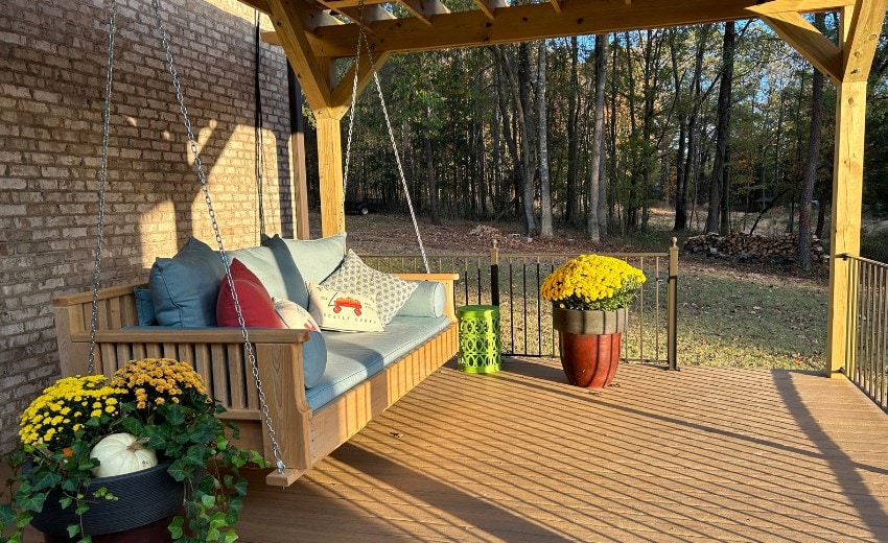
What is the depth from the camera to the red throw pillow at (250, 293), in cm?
292.8
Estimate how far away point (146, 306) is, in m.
3.121
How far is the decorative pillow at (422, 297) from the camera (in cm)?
431.6
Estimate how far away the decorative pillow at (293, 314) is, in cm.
330.5
